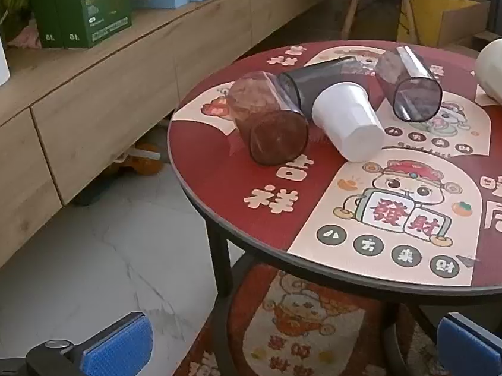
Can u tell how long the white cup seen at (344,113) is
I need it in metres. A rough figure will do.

Probably 0.09 metres.

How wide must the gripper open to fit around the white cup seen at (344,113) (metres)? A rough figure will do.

0.05 metres wide.

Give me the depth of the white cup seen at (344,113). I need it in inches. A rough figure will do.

Estimated at 17 inches.

